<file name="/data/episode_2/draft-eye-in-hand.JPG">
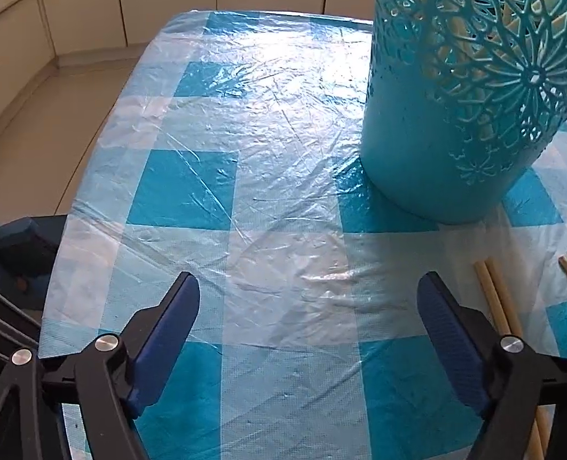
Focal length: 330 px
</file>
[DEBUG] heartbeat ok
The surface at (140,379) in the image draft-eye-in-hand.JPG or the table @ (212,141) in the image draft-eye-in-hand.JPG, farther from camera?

table @ (212,141) in the image draft-eye-in-hand.JPG

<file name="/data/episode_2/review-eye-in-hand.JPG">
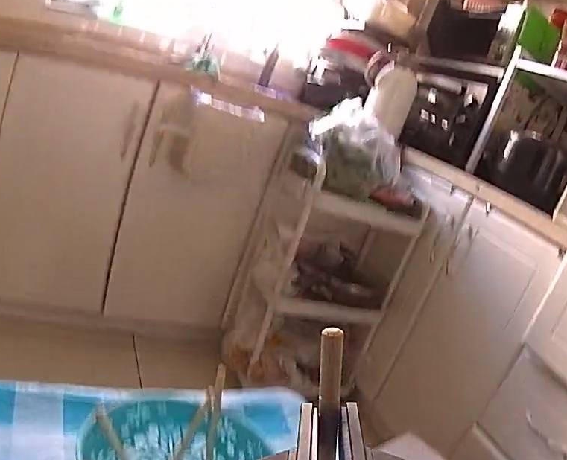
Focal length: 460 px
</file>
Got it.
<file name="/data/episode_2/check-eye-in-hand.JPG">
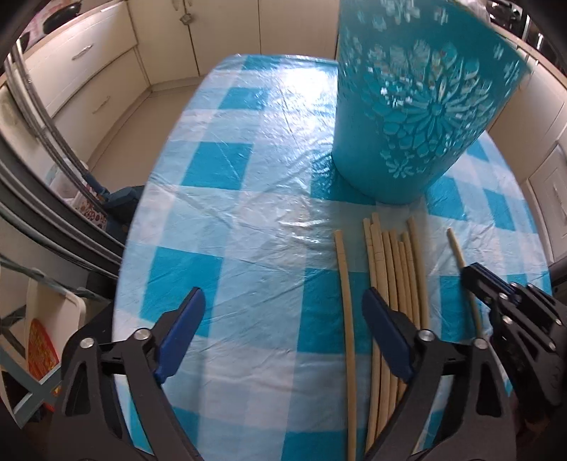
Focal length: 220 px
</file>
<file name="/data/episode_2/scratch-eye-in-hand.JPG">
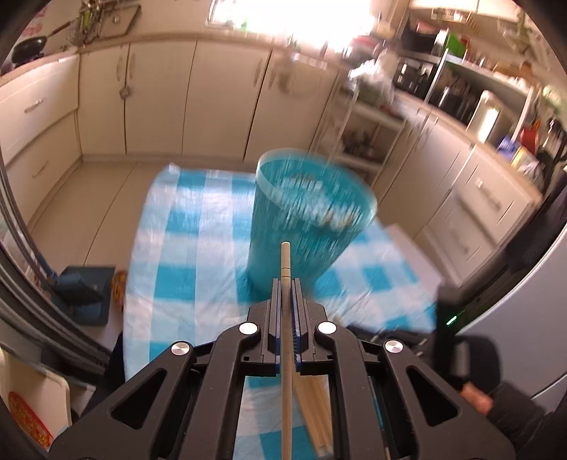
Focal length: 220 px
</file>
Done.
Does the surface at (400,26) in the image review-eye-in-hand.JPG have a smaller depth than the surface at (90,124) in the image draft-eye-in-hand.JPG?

nope

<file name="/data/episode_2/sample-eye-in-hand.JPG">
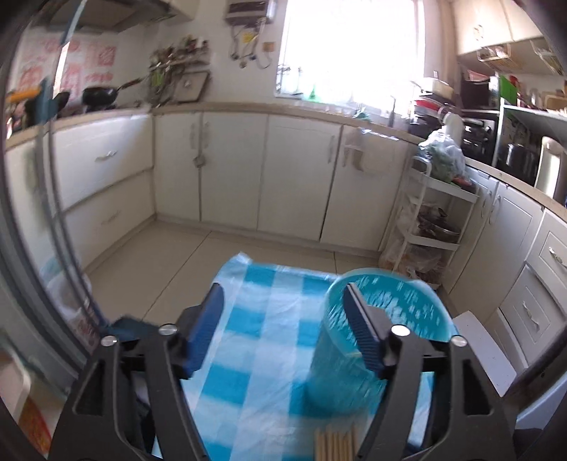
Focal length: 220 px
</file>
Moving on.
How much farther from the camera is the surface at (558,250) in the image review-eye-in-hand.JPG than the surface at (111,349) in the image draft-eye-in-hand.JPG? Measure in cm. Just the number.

75.3

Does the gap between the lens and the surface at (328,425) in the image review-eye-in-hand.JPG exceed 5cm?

yep

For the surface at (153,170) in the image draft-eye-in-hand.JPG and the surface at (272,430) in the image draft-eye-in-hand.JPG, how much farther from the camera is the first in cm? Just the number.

7.1

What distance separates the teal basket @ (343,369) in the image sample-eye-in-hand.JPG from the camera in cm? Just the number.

14.3

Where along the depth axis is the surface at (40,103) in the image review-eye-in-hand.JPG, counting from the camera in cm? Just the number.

97.9

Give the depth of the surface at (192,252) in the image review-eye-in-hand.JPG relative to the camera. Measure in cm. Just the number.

126.3

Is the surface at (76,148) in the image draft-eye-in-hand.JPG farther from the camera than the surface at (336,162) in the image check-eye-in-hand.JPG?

yep

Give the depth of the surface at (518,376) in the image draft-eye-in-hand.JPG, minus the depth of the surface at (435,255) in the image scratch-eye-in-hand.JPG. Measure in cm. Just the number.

-72.2

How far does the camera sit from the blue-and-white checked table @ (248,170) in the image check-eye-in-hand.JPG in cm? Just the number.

18.0

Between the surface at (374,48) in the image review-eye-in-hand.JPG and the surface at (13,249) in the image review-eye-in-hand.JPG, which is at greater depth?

surface at (374,48) in the image review-eye-in-hand.JPG

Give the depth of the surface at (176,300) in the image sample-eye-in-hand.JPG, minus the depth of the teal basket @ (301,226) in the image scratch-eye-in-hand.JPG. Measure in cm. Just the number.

65.2

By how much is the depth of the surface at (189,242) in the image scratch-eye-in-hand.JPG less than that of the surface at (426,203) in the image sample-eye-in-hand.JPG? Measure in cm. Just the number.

65.5

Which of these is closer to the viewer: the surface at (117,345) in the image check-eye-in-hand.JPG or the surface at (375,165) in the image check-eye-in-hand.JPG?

surface at (117,345) in the image check-eye-in-hand.JPG

